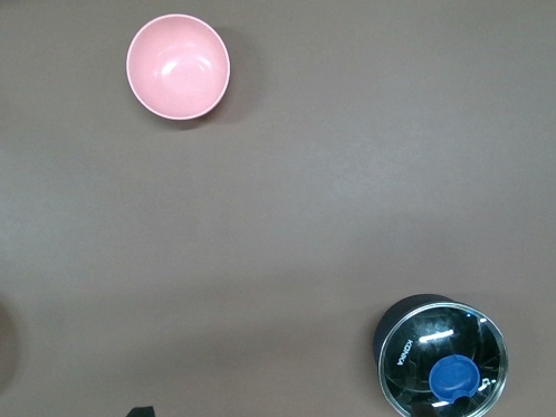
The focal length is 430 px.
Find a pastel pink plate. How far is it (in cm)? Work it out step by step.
Location: (178, 57)
Endpoints: (178, 15), (178, 119)
Apparent span = 119 - 15 = 104 px
Actual span ≈ 13.6 cm
Distance from the camera = focal length · actual span / apparent span = 430 · 13.6 / 104 = 56.2 cm
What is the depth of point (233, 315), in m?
0.647
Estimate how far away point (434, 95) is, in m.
0.618
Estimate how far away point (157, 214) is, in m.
0.635
